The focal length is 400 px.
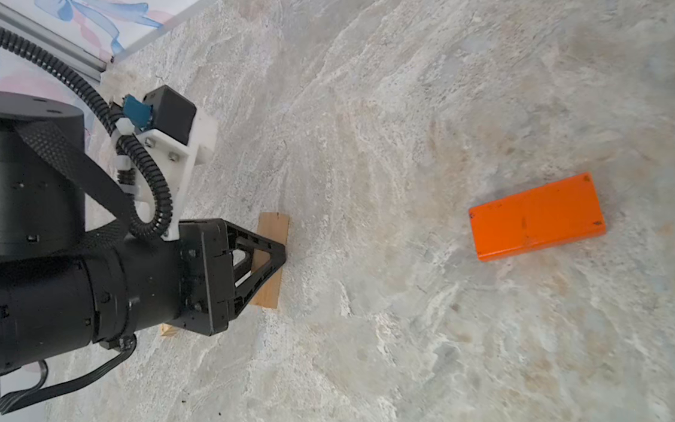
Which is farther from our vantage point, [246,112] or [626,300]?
[246,112]

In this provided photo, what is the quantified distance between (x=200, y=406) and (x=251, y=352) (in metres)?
0.079

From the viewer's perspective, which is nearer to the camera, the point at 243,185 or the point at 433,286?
the point at 433,286

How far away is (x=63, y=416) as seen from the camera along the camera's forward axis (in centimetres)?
48.7

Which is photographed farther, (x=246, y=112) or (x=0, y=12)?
(x=0, y=12)

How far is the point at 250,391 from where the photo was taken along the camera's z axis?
1.060 ft

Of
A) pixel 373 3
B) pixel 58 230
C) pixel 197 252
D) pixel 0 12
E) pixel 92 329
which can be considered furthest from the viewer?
pixel 0 12

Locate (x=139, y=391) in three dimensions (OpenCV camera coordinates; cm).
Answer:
(-21.7, 18.4, 40.7)

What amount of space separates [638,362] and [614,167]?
0.092 metres

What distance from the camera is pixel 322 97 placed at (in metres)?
0.357

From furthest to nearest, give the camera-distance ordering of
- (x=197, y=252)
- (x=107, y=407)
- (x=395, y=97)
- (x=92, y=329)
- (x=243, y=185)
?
(x=107, y=407) → (x=243, y=185) → (x=395, y=97) → (x=197, y=252) → (x=92, y=329)

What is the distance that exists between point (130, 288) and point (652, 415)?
10.58 inches

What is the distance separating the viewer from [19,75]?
0.614m

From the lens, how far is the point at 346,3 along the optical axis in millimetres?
368

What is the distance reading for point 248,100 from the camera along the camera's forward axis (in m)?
0.416

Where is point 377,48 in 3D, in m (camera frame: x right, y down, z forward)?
(0.029, -0.119, 0.336)

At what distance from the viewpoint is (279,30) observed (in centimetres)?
41.2

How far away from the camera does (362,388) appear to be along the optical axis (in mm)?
269

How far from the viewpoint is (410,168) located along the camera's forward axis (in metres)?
0.292

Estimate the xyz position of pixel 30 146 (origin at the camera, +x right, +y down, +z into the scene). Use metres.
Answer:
(-0.128, -0.025, 0.160)

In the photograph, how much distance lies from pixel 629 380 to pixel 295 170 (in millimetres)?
260

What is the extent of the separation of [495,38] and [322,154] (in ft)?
0.471

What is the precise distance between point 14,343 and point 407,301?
220mm
